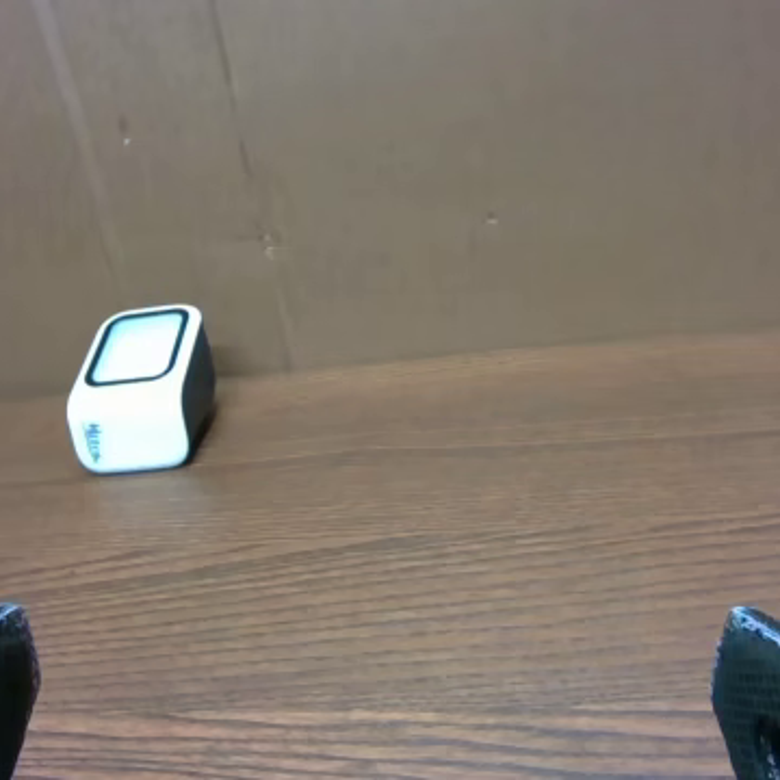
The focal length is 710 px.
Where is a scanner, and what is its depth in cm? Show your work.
Location: (144, 388)
Edges: (70, 396), (214, 384)
Apparent size = sqrt((214 - 70)^2 + (396 - 384)^2) = 144 px
Actual size ≈ 11.0 cm
Distance = focal length * actual size / apparent size = 710 * 11.0 / 144 = 54.2 cm
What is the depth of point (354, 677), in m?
0.325
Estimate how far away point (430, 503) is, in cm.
43.8
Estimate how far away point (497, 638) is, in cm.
33.2
